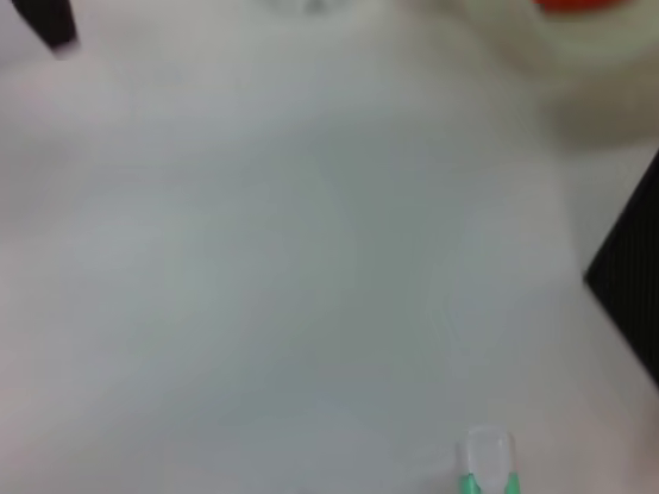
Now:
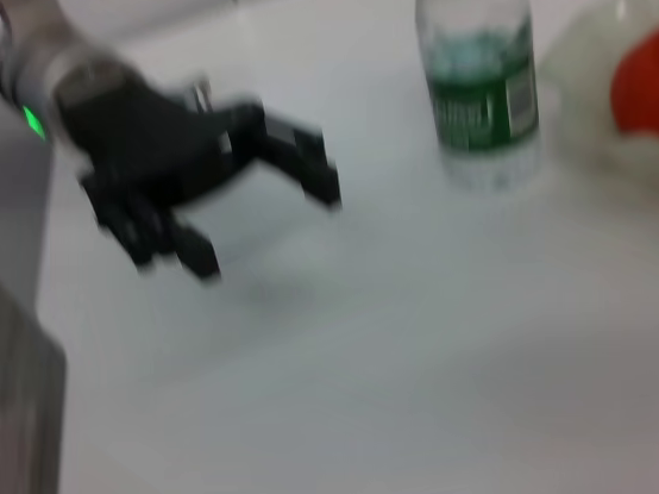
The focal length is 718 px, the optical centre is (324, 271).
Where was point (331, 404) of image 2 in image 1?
[59, 306]
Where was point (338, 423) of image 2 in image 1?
[66, 334]
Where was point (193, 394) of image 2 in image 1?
out of view
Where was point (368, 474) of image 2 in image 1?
[98, 409]
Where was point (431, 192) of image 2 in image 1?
[227, 14]
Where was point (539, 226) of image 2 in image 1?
[355, 84]
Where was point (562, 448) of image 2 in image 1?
[343, 384]
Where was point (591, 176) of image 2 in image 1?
[424, 24]
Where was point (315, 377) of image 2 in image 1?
[42, 267]
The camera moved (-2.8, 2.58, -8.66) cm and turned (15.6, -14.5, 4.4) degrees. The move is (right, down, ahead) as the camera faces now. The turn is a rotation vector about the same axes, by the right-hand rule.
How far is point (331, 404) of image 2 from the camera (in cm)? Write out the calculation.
In image 1: (59, 306)
Lens distortion: small
Corrected for the turn = (59, 306) rotated by (-15.6, 14.5, -4.4) degrees = (255, 516)
Shift in y = 516 - 404 = 112 px
Pixels from centre = 516 - 271 = 245 px
Depth = (focal length * move down - pixels from centre * move ahead) / shift = (718 * 2.58 - 245 * (-8.66)) / 112 = (1852.44 - (-2121.7)) / 112 = 3974.14 / 112 = 35.5 cm
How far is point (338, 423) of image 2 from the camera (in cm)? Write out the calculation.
In image 1: (66, 334)
Lens distortion: small
Corrected for the turn = (66, 334) rotated by (-15.6, 14.5, -4.4) degrees = (262, 546)
Shift in y = 546 - 423 = 123 px
Pixels from centre = 546 - 271 = 275 px
Depth = (focal length * move down - pixels from centre * move ahead) / shift = (718 * 2.58 - 275 * (-8.66)) / 123 = (1852.44 - (-2381.5)) / 123 = 4233.94 / 123 = 34.4 cm
